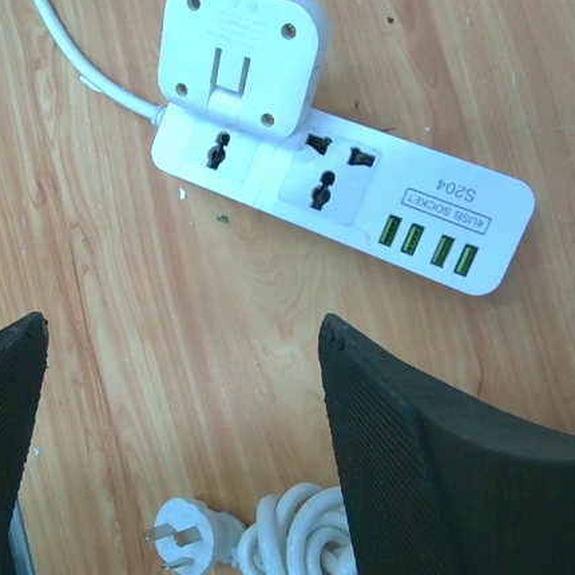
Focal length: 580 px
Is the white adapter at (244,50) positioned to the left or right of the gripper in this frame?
right

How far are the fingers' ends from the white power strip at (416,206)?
12.9 centimetres

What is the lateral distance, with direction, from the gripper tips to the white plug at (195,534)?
right by 0.2 centimetres

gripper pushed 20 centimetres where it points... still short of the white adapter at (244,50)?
nope

